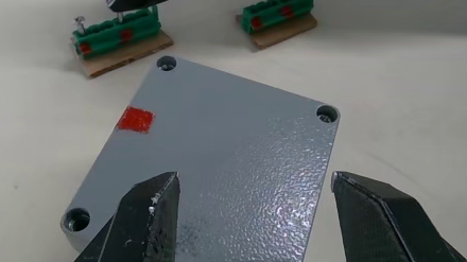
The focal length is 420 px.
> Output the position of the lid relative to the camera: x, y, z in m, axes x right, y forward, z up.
(0.003, 0.136, -0.004)
